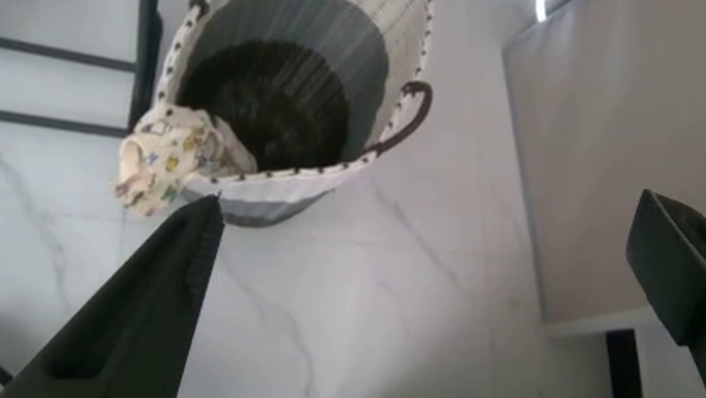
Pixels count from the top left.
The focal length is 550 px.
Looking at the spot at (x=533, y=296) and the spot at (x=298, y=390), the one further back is the spot at (x=533, y=296).
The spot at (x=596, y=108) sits 1.257 meters from the camera.
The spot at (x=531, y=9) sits 1.594 meters from the camera.
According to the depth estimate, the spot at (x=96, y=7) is 1.118 meters from the camera.
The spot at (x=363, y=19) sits 0.995 meters from the camera.
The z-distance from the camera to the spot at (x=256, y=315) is 1.061 meters.
